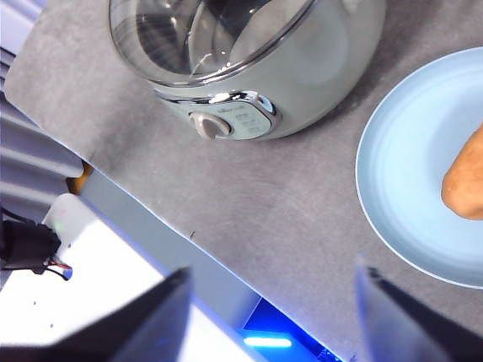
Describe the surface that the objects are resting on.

A flat grey tabletop

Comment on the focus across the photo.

Most of the scene is fairly clear, but the dark shapes along the bottom edge are blurry.

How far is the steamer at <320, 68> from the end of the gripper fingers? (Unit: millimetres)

232

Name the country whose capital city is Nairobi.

Nairobi is the capital of Kenya.

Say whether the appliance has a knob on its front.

Yes, it does.

